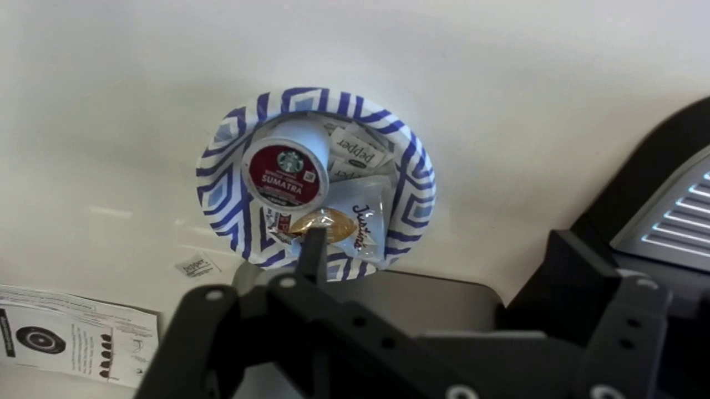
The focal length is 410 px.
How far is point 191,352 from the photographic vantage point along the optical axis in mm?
87

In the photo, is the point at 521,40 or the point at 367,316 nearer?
the point at 367,316

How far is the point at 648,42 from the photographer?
229 millimetres

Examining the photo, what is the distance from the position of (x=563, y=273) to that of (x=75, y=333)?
1.423 ft

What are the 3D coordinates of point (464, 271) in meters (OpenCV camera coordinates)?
(0.091, 0.060, 0.348)

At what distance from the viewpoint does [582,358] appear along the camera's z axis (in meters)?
0.08

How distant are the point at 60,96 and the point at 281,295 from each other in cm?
23.6

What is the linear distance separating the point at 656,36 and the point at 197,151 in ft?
0.94

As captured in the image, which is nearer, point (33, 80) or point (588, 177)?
point (33, 80)

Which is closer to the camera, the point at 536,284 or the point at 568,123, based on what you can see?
the point at 568,123

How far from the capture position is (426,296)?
336 millimetres

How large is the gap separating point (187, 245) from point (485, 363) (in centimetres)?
29.3

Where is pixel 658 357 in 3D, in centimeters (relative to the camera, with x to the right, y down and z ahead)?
(6.1, 3.2, 8.2)

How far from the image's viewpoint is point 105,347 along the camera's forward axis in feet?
1.33

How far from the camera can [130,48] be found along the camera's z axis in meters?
0.23

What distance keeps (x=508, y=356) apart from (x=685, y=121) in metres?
0.24

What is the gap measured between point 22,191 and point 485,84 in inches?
13.11

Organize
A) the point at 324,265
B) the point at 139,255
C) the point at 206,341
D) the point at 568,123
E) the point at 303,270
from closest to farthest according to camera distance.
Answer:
the point at 206,341
the point at 303,270
the point at 324,265
the point at 568,123
the point at 139,255

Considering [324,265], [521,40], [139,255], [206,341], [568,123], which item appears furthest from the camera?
[139,255]

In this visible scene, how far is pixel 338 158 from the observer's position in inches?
10.59

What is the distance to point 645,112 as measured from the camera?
0.25 m

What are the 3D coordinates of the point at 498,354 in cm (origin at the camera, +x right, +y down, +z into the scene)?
(3.1, 3.4, 9.0)

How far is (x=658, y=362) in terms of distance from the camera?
0.08 metres
